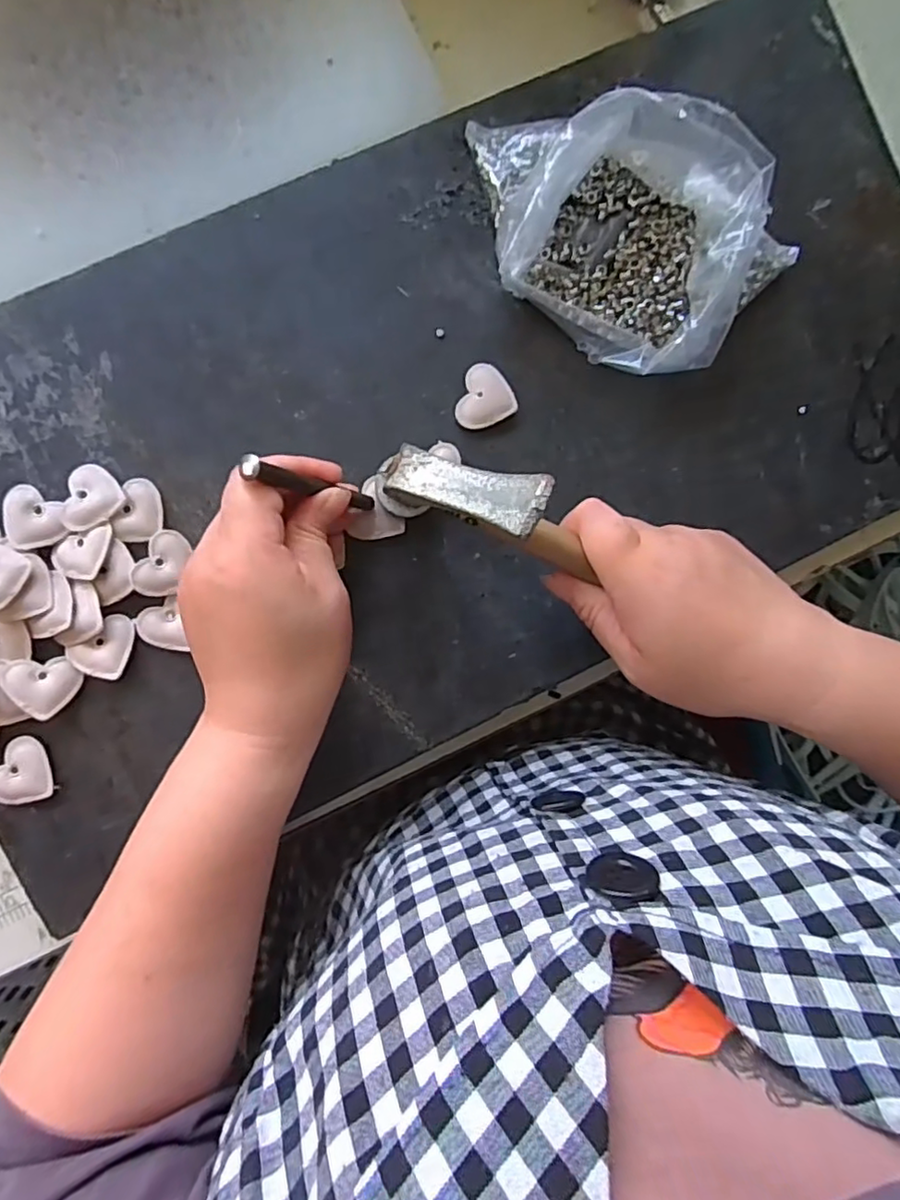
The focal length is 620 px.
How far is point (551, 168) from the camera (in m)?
0.286
